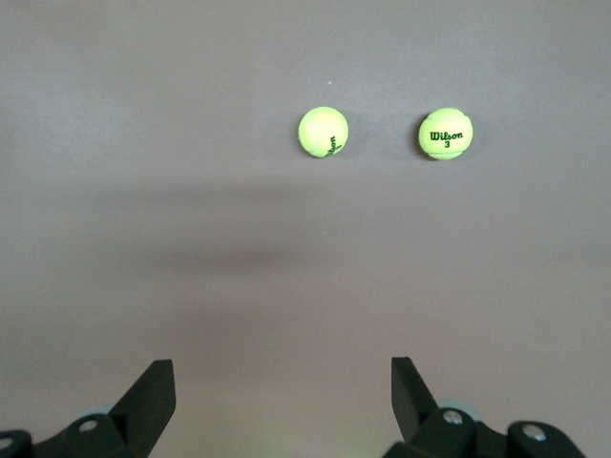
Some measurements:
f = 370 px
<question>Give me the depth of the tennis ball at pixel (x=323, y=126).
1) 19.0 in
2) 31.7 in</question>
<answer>1</answer>
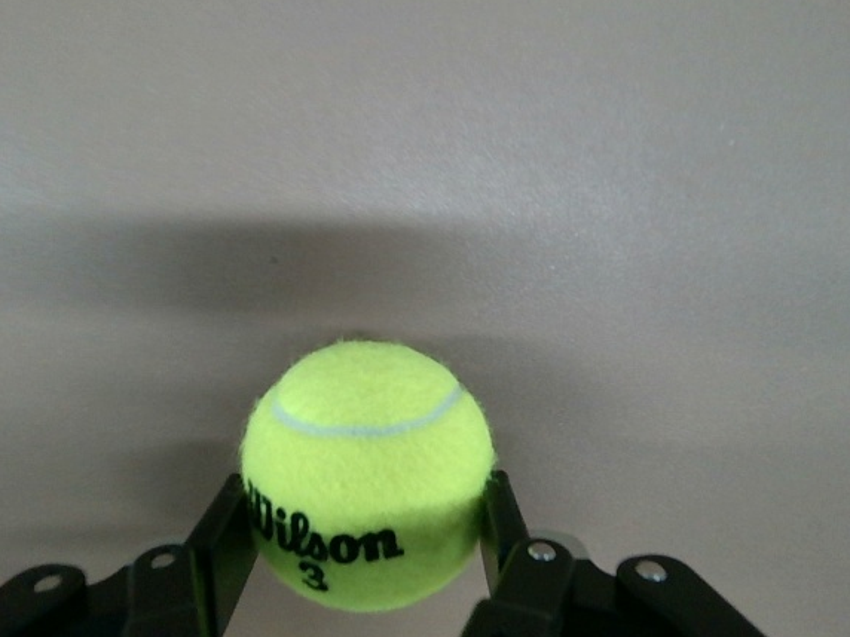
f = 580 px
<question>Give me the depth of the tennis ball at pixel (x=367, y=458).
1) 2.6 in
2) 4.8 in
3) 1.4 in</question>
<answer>2</answer>
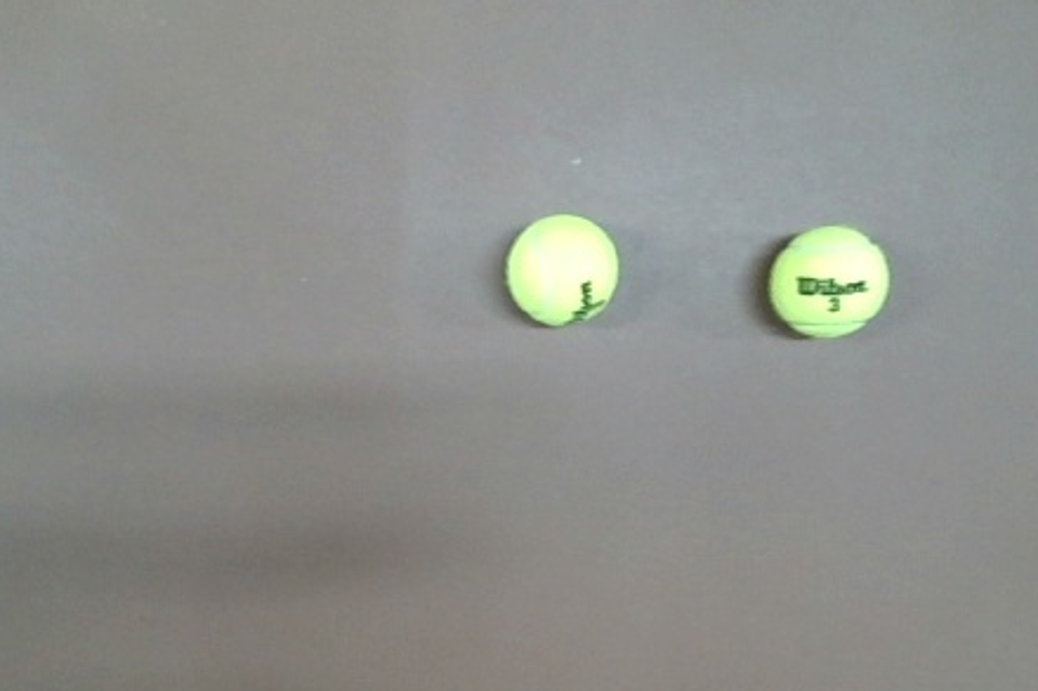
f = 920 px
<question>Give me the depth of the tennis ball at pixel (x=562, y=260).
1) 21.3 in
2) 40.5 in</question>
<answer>1</answer>
